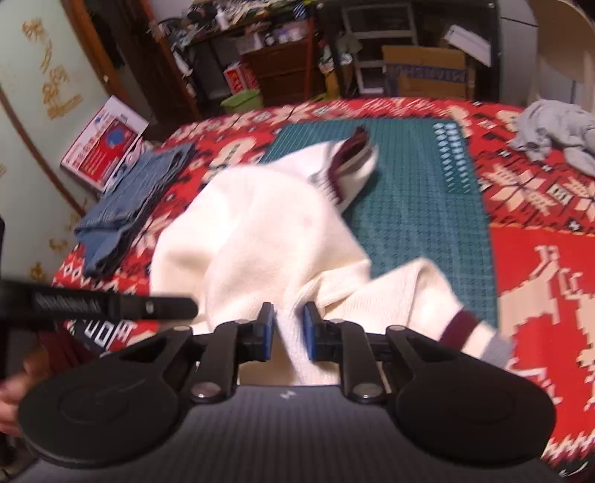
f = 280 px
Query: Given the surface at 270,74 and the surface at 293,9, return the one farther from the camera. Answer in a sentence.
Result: Of the pair the surface at 270,74 and the surface at 293,9, the one farther out is the surface at 270,74.
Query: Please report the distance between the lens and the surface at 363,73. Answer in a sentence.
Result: In this image, the depth of the surface at 363,73 is roughly 63.2 in.
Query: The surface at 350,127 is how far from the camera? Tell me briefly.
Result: The depth of the surface at 350,127 is 16.0 in.
